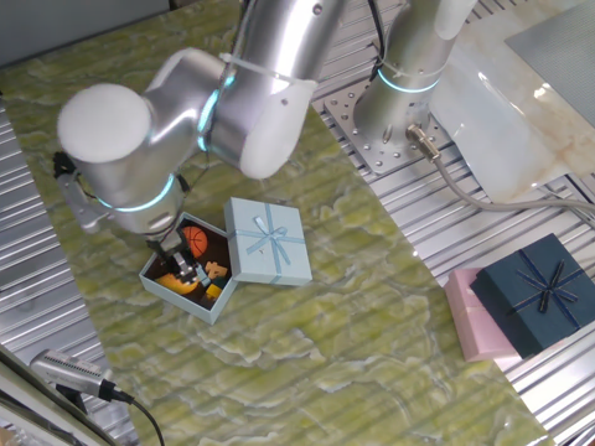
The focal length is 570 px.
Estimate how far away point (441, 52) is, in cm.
100.3
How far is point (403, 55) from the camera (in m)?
1.016
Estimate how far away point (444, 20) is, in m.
0.915
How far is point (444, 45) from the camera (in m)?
0.986
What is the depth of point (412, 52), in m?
1.002
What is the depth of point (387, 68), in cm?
106.9
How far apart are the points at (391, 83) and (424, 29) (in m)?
0.148
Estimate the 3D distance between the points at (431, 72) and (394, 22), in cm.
11.3
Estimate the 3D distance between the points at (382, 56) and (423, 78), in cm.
8.8
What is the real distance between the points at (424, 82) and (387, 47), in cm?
9.6
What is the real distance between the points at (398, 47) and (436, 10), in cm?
12.0
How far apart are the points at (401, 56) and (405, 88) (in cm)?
7.5
